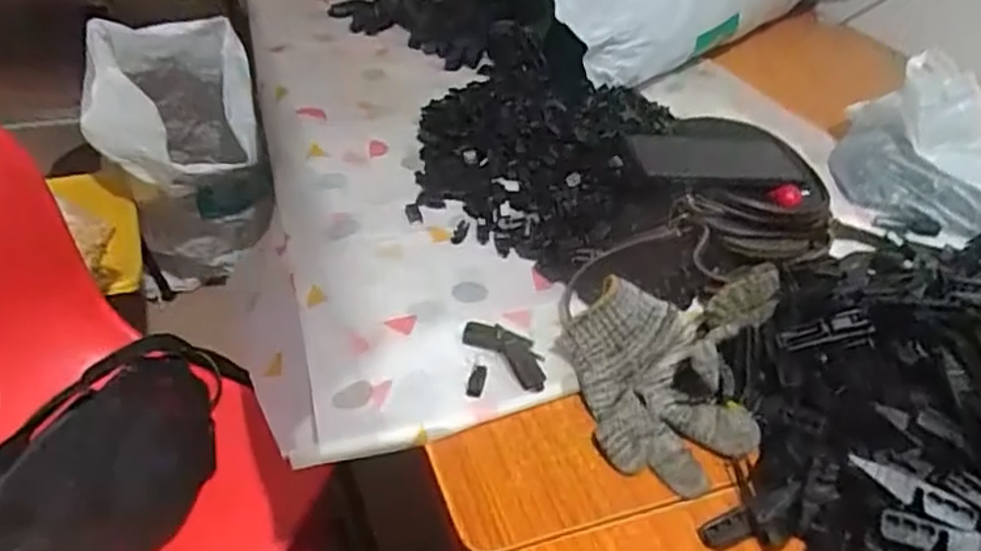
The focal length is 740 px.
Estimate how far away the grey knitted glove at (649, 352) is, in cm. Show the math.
Endpoints: (776, 268), (618, 470)
Physical size ≈ 19.5 cm
Size in pixels = √((776 − 618)² + (470 − 268)²) = 256 px
Distance from the camera = focal length × physical size ÷ size in pixels = 740 × 19.5 ÷ 256 = 56.4 cm
